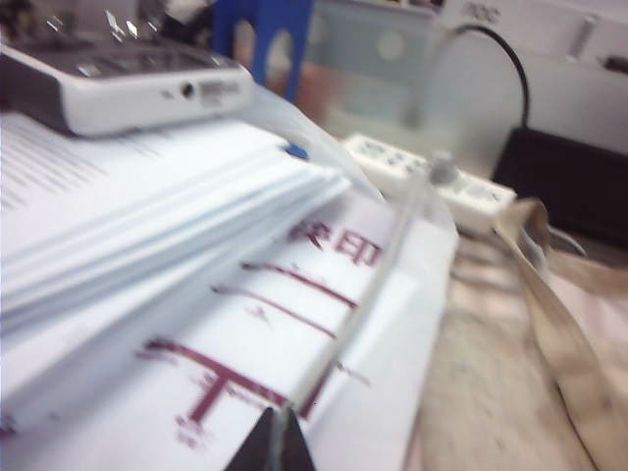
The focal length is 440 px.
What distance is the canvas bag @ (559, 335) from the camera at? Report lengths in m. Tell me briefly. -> Around 0.299 m.
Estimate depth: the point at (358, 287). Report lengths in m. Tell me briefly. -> 0.311 m from the camera.
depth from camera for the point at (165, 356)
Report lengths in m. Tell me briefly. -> Looks like 0.238 m.
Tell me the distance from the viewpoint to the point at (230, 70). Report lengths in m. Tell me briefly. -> 0.384 m from the camera.
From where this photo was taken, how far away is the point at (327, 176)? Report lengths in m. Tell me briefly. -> Looks like 0.357 m.
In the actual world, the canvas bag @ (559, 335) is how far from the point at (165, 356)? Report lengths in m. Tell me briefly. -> Estimated: 0.250 m.
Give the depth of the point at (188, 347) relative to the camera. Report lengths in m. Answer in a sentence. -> The point at (188, 347) sits about 0.246 m away.
